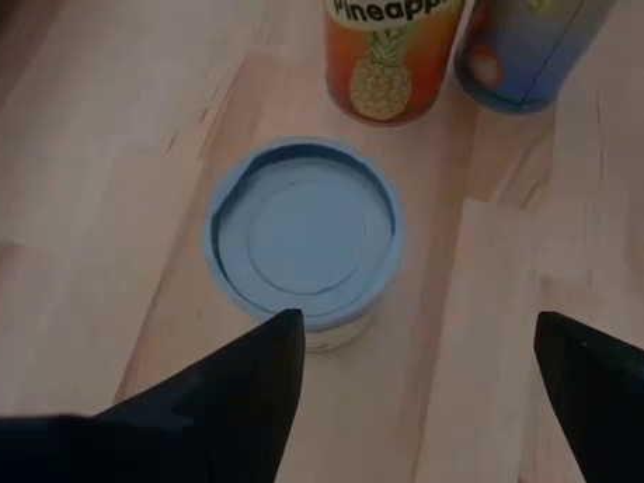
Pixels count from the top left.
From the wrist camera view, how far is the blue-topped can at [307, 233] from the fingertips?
about 0.065 metres
